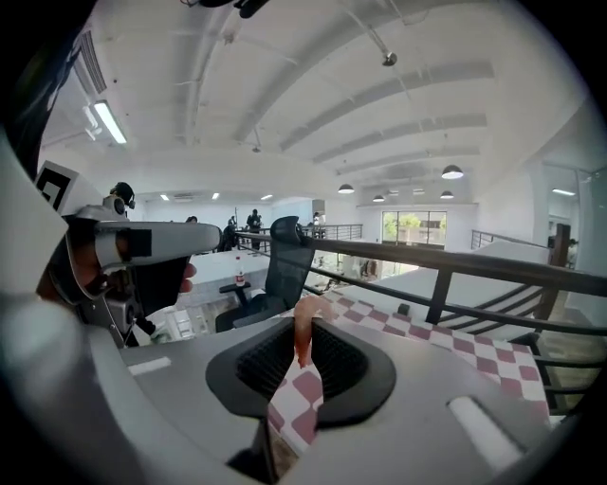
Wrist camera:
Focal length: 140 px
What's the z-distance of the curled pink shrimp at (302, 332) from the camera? The camera is 0.3 feet from the curled pink shrimp at (302, 332).
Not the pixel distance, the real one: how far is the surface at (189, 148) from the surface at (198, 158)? Straight line: 1.3 feet.
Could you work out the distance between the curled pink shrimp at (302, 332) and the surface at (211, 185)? About 14.2 feet apart.
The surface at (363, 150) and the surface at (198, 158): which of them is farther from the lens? The surface at (363, 150) is farther.
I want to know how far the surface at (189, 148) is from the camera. It's roughly 8.7 feet from the lens.
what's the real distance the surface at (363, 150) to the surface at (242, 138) Estimated: 11.6 feet.
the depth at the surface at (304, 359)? Its depth is about 0.3 feet.
